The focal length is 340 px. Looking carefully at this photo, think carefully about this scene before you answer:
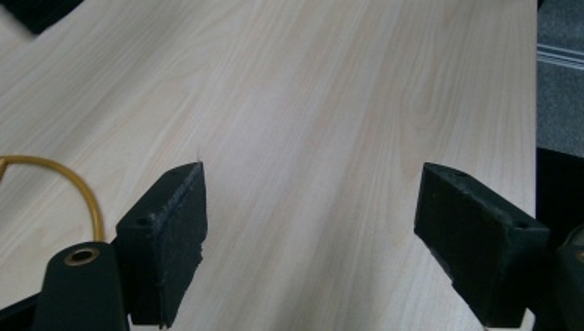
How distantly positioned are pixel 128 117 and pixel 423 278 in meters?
0.21

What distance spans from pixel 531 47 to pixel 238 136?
0.24 meters

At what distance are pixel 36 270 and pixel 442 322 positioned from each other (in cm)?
21.2

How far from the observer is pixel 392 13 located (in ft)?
0.95

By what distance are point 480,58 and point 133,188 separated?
0.26 m

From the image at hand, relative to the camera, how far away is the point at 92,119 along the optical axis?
0.772 feet

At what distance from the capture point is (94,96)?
247 millimetres

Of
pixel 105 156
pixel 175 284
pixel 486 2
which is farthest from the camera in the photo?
pixel 486 2

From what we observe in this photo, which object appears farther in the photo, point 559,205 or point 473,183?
point 559,205

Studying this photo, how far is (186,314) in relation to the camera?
16.7 centimetres

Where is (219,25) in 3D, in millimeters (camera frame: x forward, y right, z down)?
(287, -62, -120)

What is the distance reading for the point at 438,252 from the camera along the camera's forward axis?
9.4 cm

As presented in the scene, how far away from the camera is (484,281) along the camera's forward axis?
0.250 feet

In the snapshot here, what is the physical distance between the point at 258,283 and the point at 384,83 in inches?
6.46

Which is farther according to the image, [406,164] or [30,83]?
[30,83]

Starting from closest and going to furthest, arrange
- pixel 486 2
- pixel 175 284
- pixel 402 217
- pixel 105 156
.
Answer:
pixel 175 284
pixel 402 217
pixel 105 156
pixel 486 2

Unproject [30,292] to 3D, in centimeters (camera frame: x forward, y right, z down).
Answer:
(17.3, -13.8, 6.7)

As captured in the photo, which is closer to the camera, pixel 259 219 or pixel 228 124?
pixel 259 219

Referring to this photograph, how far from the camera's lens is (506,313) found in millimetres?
75

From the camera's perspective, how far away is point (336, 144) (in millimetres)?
220

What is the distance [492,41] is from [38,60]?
0.37 meters

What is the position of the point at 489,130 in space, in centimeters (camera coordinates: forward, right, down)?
(22.3, 12.9, -2.3)

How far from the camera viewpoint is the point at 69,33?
289mm
